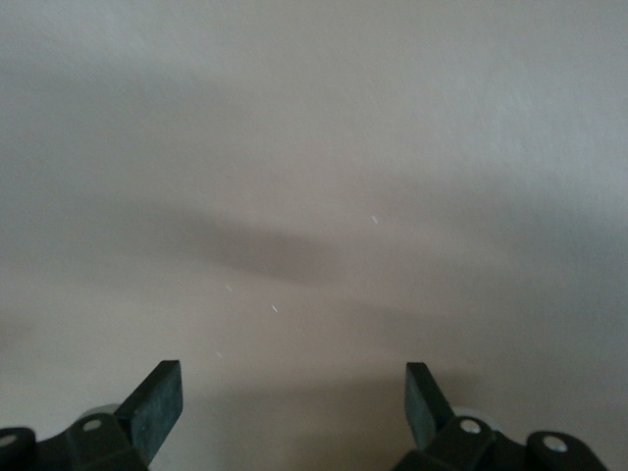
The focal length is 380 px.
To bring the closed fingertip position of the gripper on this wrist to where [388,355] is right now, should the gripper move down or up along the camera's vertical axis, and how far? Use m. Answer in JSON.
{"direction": "down", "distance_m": 0.025}

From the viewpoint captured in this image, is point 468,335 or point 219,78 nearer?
point 219,78

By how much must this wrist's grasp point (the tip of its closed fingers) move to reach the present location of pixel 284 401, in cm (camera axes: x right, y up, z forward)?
(-1.6, -6.7, 13.8)

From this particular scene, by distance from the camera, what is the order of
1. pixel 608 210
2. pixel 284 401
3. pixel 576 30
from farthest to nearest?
pixel 284 401 > pixel 608 210 > pixel 576 30

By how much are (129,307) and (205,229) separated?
87 mm

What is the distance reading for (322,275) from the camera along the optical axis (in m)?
0.266

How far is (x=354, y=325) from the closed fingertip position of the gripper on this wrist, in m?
0.119

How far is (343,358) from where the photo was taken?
28.7cm

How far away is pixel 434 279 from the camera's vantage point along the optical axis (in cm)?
26.4

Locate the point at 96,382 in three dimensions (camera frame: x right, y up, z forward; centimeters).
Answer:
(-17.6, -11.4, 30.1)

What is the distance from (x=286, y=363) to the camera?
290mm

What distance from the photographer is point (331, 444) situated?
1.035 feet

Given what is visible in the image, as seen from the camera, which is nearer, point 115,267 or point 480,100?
point 480,100

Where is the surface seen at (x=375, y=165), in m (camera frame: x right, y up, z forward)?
(0.037, 0.047, 0.240)

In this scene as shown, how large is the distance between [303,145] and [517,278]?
172 millimetres

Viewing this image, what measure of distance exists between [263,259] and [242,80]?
0.115 meters

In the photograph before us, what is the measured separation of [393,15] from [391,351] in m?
0.223

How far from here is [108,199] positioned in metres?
0.252

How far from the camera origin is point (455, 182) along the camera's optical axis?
243 mm

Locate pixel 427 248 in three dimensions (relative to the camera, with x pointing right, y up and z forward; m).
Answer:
(0.075, -0.006, 0.257)

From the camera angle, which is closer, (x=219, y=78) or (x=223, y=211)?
(x=219, y=78)

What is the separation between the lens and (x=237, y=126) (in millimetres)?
235

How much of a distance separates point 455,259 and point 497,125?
0.294 feet

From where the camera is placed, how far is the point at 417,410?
0.130 metres

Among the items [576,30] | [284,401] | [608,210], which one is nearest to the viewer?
[576,30]

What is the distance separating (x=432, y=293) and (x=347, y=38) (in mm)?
174

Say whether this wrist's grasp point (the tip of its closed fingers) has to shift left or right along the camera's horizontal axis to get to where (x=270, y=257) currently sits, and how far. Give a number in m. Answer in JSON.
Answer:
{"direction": "left", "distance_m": 0.022}
